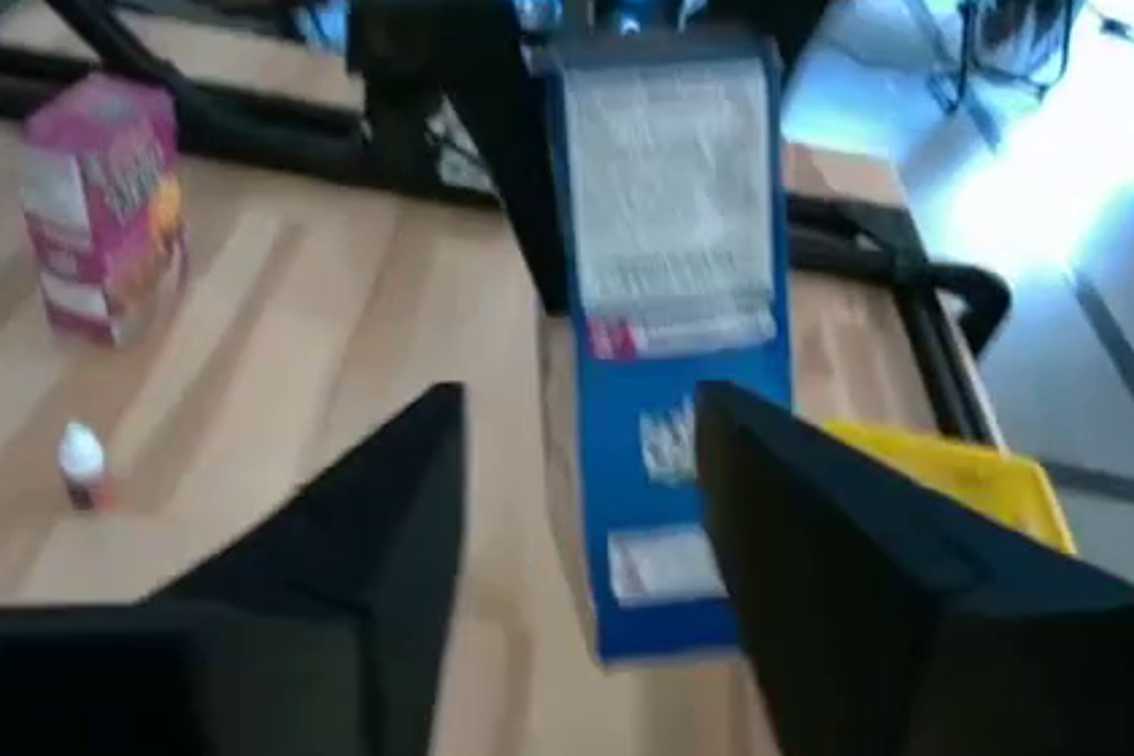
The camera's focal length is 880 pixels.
> Quick check: width of the box seen at [103, 201]? Tell me briefly.
Just about 8.3 centimetres.
> Check the length of the box seen at [103, 201]. Tell me briefly.
13.8 centimetres.
> Could you estimate how far the box seen at [103, 201] is from the camera? Tell me briefly.
Close to 42.7 centimetres.
